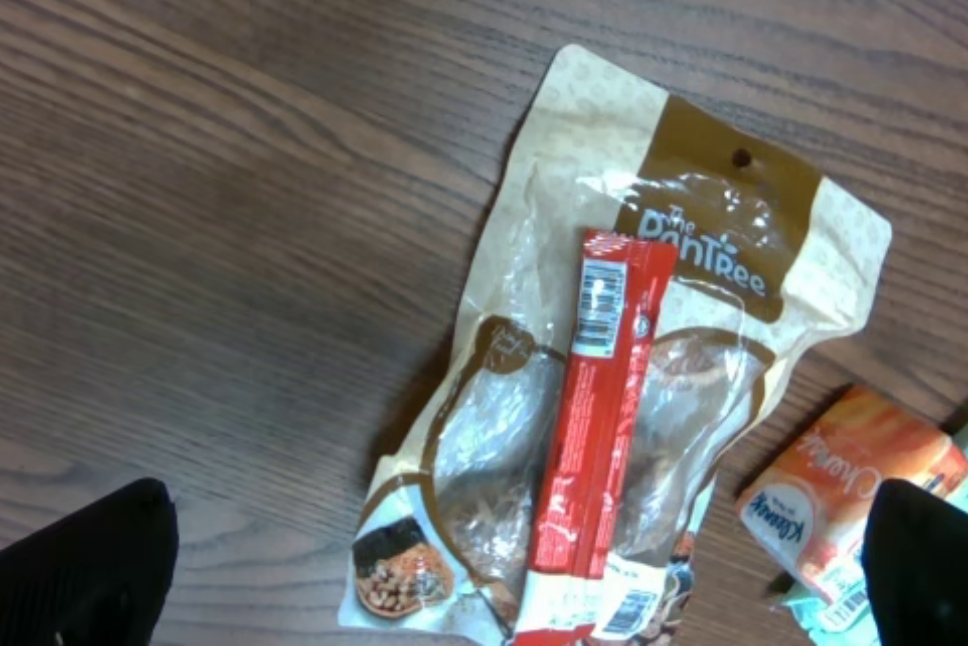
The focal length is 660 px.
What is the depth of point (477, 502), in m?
0.241
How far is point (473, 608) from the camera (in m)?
0.243
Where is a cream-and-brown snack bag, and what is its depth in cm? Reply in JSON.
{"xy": [630, 164], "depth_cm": 23.0}
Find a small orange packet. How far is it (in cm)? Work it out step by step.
Location: (866, 443)
Endpoints: (777, 560), (921, 419)
Size in pixels = √((921 - 777)² + (560 - 419)²) = 202 px
Real size ≈ 7.6 cm
Depth = focal length × real size / size in pixels = 660 × 7.6 / 202 = 24.8 cm
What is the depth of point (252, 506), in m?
0.257
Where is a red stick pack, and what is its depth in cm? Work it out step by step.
Location: (624, 262)
Endpoints: (553, 437), (629, 450)
Size in pixels = √((629 - 553)² + (450 - 437)²) = 77 px
Real size ≈ 2.8 cm
Depth = focal length × real size / size in pixels = 660 × 2.8 / 77 = 24.0 cm
